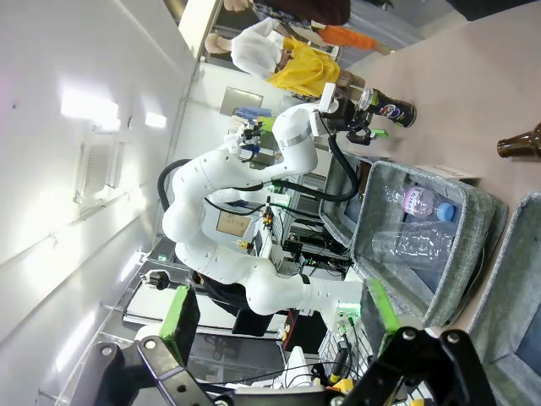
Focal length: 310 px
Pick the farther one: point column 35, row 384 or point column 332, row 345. point column 35, row 384
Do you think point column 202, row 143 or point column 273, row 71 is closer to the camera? point column 273, row 71
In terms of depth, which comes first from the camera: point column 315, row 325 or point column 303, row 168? point column 303, row 168
